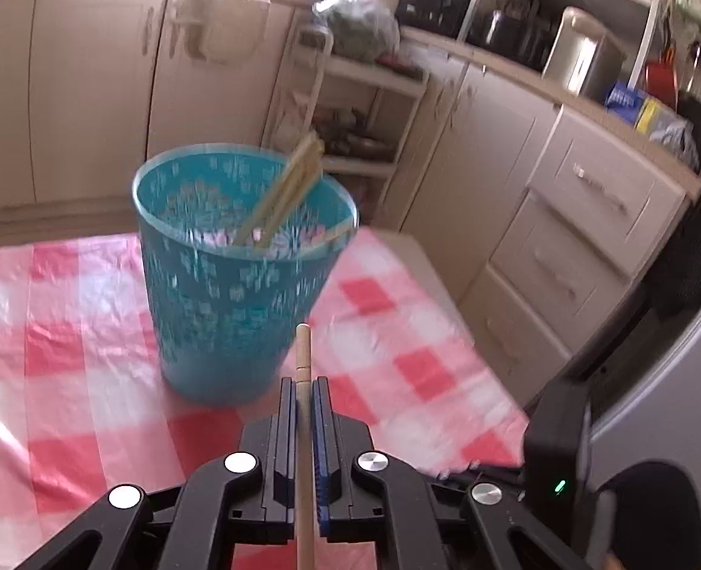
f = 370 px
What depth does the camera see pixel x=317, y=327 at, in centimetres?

36

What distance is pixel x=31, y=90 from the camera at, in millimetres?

611

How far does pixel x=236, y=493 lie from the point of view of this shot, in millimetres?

69

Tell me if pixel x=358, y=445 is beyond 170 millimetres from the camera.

No

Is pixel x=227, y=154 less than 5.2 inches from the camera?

No

